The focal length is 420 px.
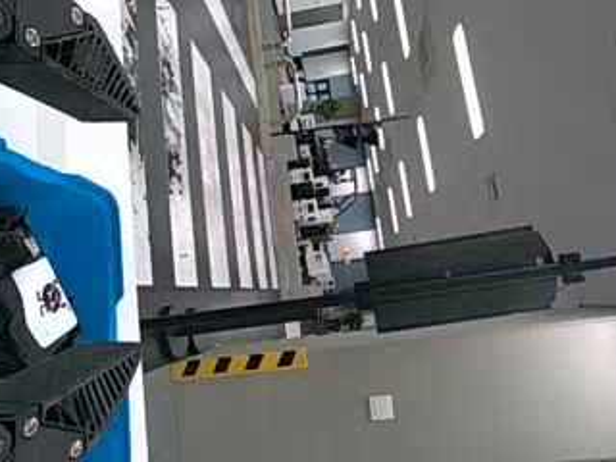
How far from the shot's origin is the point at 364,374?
2.314 meters

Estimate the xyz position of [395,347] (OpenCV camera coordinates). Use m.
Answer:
(0.478, 0.641, 2.320)

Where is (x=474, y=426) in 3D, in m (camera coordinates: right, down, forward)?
(0.872, 1.028, 2.224)

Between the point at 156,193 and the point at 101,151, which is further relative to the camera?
the point at 156,193

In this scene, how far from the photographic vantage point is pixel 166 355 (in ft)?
7.797

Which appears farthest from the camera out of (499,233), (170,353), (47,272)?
(170,353)

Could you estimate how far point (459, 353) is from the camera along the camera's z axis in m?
2.280

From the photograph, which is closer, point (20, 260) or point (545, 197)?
point (20, 260)

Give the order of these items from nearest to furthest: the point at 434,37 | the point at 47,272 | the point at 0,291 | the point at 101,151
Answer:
1. the point at 0,291
2. the point at 47,272
3. the point at 101,151
4. the point at 434,37

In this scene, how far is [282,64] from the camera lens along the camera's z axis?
7.552 meters

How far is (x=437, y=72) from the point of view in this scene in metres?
5.612

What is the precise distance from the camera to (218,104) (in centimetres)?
434.2

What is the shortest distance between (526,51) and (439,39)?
87.97 inches

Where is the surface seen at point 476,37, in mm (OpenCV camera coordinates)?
(1676, -1934, 4207)

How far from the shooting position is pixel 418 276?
1680mm

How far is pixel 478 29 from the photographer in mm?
4145

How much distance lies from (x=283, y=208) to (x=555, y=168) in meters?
4.887

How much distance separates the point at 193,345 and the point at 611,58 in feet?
10.047

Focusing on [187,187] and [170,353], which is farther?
[187,187]

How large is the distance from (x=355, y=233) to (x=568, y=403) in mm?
5467

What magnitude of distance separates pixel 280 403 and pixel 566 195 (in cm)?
246.8

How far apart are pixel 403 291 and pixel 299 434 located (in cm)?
117.9

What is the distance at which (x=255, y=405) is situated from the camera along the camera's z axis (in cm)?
234.5
